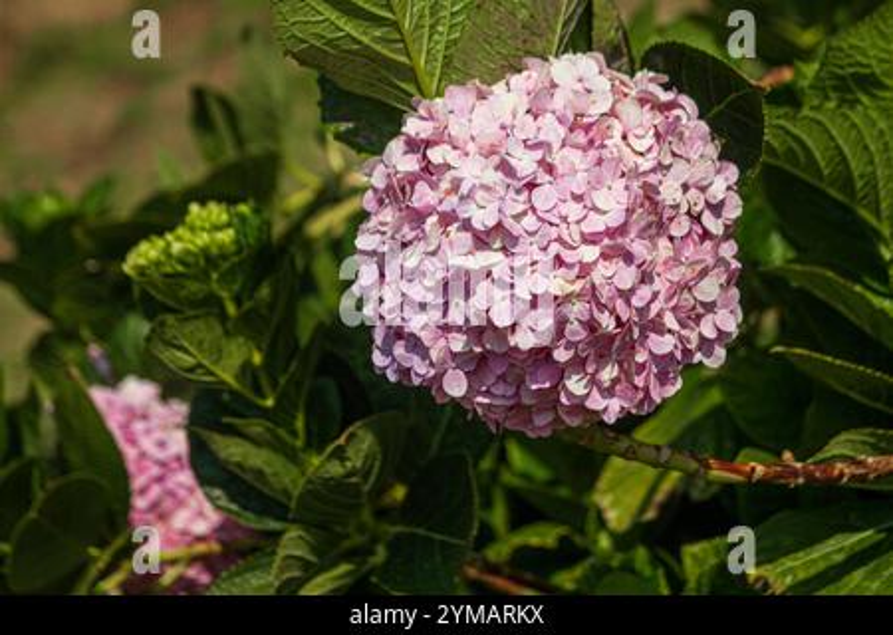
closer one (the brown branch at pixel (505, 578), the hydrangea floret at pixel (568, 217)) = The hydrangea floret.
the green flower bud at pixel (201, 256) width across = 7 centimetres.
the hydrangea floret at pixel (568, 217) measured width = 16 centimetres.
